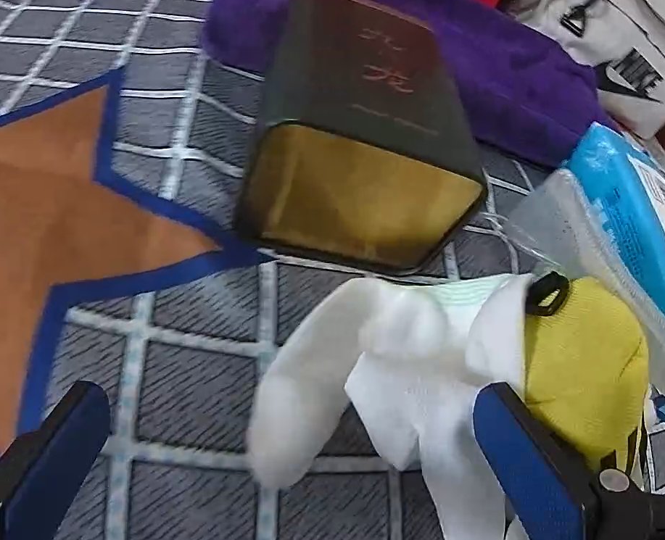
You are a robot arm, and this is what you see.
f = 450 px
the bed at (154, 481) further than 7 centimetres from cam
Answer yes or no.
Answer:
Yes
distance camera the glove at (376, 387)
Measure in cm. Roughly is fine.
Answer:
12 centimetres
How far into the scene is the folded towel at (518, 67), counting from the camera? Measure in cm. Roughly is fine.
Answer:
37 centimetres
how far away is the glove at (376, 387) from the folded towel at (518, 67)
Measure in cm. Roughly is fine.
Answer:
37 centimetres
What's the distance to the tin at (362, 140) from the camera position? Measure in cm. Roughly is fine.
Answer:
13 centimetres
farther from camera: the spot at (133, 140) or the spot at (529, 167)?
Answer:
The spot at (529, 167)
